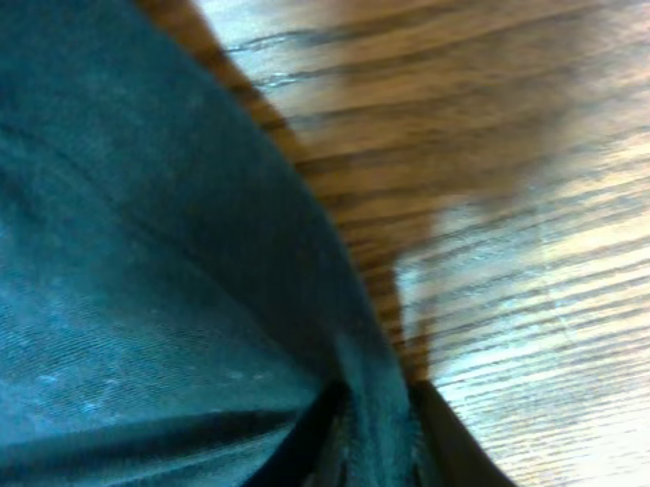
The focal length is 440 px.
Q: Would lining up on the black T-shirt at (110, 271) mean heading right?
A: no
